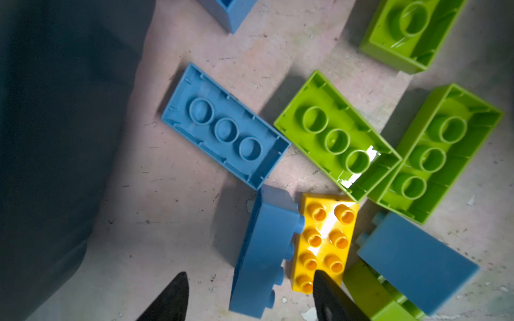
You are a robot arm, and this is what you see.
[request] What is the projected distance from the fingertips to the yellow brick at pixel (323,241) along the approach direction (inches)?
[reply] approx. 0.9 inches
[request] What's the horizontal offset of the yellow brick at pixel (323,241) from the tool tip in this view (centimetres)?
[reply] right: 4.7 centimetres
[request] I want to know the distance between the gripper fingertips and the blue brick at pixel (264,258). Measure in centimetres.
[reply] approx. 1.3 centimetres
